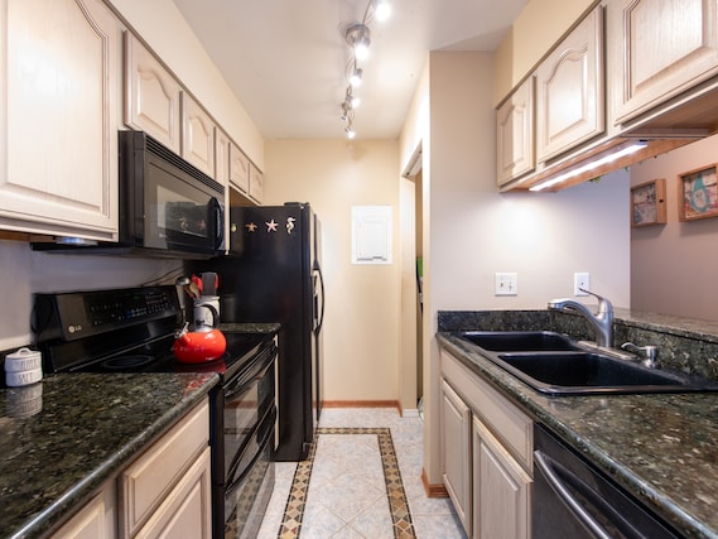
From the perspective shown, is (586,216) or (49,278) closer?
(49,278)

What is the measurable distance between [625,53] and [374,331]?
8.21 ft

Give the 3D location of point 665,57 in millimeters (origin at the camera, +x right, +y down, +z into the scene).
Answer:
(824, -572, 927)

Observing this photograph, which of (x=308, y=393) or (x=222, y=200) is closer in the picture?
(x=222, y=200)

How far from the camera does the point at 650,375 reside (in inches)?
46.0

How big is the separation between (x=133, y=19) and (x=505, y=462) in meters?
2.02

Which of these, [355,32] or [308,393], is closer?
[355,32]

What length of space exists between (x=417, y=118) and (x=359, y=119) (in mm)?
622

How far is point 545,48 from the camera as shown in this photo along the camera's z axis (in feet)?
4.72

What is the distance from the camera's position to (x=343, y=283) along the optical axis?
3104mm

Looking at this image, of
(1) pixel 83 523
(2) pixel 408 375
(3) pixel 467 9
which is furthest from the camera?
(2) pixel 408 375

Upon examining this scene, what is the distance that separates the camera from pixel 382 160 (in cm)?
310

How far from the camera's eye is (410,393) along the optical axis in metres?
2.90

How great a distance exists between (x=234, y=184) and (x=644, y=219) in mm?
3254

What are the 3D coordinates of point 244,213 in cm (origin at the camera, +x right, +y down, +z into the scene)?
(-79, -38, 222)

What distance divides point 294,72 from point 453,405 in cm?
211

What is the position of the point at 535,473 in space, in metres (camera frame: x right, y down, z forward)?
(0.50, 0.58, 0.96)

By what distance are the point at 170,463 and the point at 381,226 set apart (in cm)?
252

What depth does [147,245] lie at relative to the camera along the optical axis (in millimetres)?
1124

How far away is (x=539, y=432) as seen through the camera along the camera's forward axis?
0.94 metres

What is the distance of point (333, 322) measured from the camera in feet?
10.2

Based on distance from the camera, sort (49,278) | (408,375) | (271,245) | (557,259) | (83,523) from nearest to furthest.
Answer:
(83,523) < (49,278) < (557,259) < (271,245) < (408,375)

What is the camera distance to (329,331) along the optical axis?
3.09 meters
